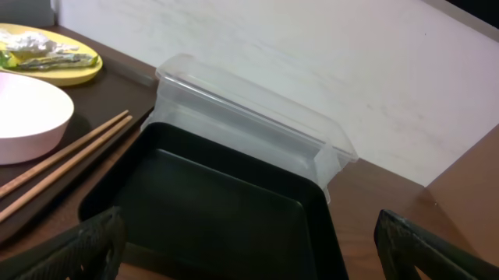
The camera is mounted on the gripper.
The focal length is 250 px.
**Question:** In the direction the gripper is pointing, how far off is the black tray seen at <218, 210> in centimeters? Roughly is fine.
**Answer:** around 18 cm

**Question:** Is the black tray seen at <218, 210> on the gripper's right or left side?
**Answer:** left

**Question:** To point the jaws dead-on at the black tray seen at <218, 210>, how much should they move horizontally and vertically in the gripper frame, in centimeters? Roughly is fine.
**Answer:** left by 4 cm, down by 14 cm

